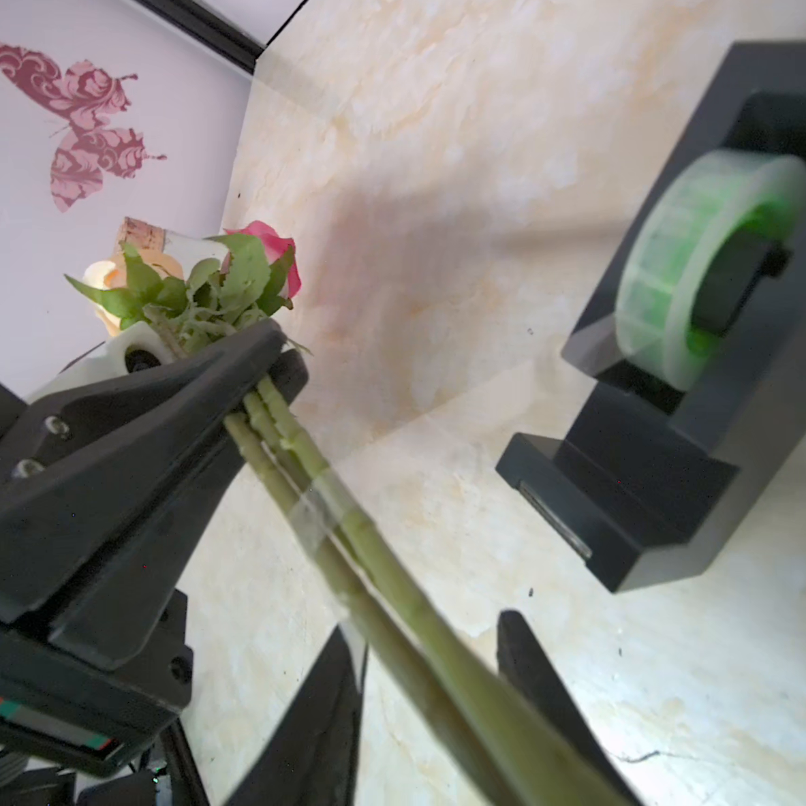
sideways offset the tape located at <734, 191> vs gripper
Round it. 6 cm to the right
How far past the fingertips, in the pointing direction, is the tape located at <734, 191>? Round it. Roughly 3 cm
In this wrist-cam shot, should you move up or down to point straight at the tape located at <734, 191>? Up
